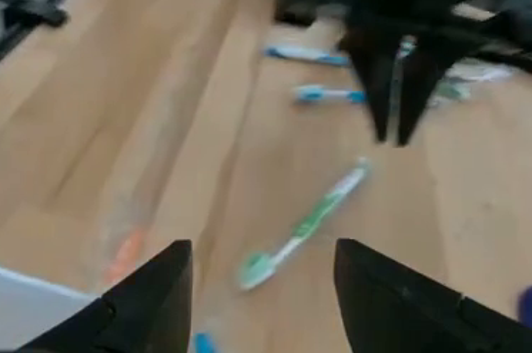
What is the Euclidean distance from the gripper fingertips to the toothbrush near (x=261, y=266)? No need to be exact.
23 cm
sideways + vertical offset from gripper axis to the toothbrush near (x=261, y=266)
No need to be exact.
right by 2 cm, down by 12 cm
